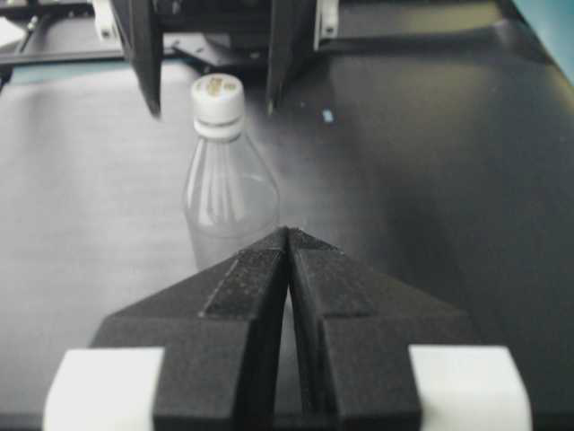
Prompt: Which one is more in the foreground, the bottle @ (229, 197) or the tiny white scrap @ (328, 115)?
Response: The bottle.

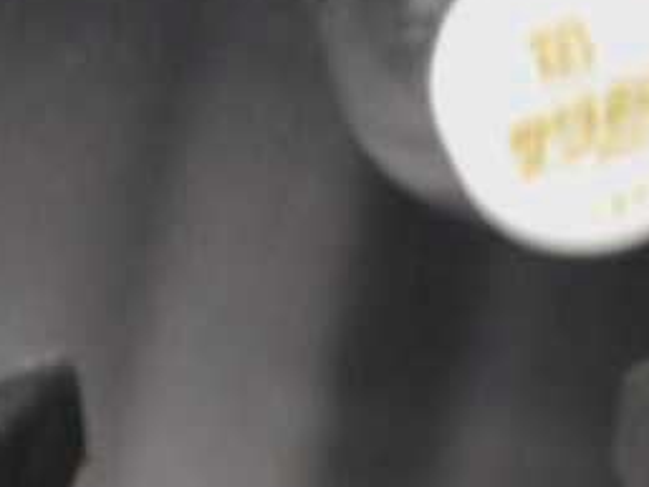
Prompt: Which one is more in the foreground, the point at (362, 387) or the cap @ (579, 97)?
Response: The cap @ (579, 97).

